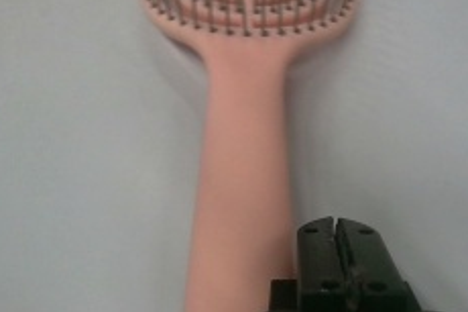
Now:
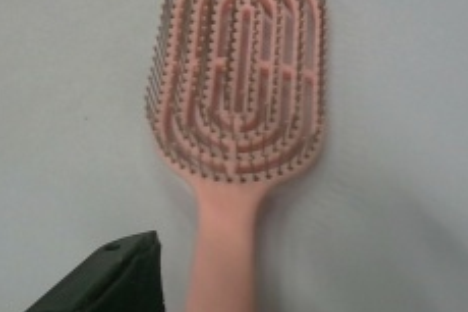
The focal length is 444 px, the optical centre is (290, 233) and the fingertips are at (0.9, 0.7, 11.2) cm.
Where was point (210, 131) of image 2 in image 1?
out of view
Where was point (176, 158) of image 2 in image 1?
[174, 14]
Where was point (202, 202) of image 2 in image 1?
[213, 62]
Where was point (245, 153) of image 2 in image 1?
[264, 7]
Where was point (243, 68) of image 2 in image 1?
out of view
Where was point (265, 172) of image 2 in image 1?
[292, 27]
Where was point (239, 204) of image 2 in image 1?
[261, 62]
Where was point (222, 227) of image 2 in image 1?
[242, 84]
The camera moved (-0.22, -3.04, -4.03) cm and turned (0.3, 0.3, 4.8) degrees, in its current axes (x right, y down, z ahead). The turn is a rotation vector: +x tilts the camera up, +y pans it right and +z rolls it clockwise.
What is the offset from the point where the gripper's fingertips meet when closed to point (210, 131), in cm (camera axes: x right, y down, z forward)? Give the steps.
Match in image 1: out of view, so can't triangulate
Depth by eye: about 17.1 cm
Right of the camera = (x - centre x) * depth / focal length = (210 - 290) * 17.1 / 444 = -3.1 cm
Down from the camera = (y - centre y) * depth / focal length = (131 - 233) * 17.1 / 444 = -3.9 cm
Offset = (right, down, depth) - fingertips = (-3.1, -3.9, 17.1) - (0.9, 0.7, 11.2) = (-4.0, -4.6, 5.9) cm
Between the fingers? no
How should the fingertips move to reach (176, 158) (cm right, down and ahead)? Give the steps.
Match in image 1: (174, 14)
Lens distortion: small
Corrected for the turn = (174, 14) rotated by (-0.3, -0.3, -4.8) degrees = (154, 27)
Shift in y = 27 - 158 = -131 px
Pixels from centre = 27 - 233 = -206 px
Depth = (focal length * move down - pixels from centre * move ahead) / shift = (444 * (-3.04) - (-206) * (-4.03)) / (-131) = (-1349.76 - 830.18) / (-131) = -2179.94 / (-131) = 16.6 cm
Right of the camera = (x - centre x) * depth / focal length = (176 - 290) * 16.6 / 444 = -4.3 cm
Down from the camera = (y - centre y) * depth / focal length = (158 - 233) * 16.6 / 444 = -2.8 cm
Offset = (right, down, depth) - fingertips = (-4.3, -2.8, 16.6) - (0.9, 0.7, 11.2) = (-5.2, -3.5, 5.4) cm
Between the fingers? no
